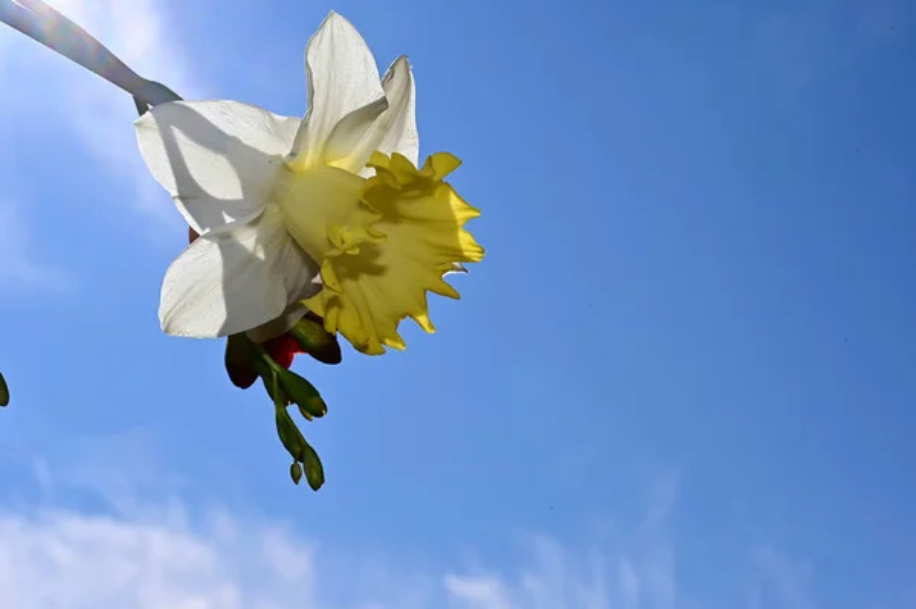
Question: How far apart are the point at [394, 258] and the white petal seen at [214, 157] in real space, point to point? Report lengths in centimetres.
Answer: Looks like 5.2 cm.

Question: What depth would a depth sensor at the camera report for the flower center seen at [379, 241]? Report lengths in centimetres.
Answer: It's 30.1 cm away.

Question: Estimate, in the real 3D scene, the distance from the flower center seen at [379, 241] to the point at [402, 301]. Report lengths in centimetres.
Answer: That's roughly 1.7 cm.

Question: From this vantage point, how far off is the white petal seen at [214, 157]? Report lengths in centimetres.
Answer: Depth: 28.6 cm.

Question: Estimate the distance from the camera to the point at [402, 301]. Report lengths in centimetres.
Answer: Its depth is about 31.1 cm.

